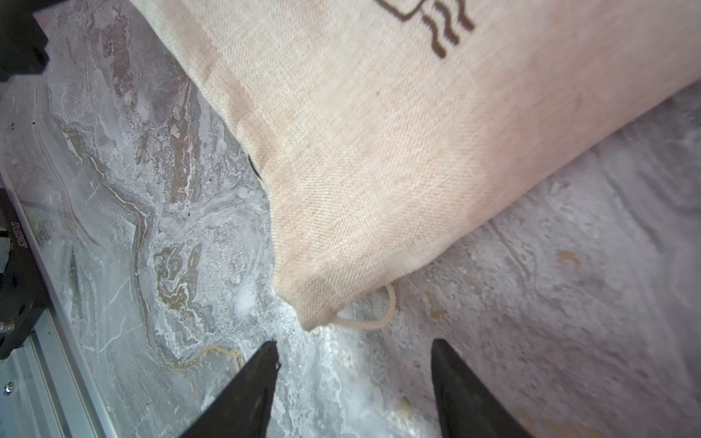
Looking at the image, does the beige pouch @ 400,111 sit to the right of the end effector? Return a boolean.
true
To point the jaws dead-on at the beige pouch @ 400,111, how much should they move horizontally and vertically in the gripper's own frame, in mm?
right: 20 millimetres, up: 78 millimetres
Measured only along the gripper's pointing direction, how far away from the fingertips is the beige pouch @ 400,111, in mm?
46 millimetres
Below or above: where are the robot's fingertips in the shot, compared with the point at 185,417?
above
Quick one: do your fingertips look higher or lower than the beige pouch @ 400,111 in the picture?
lower
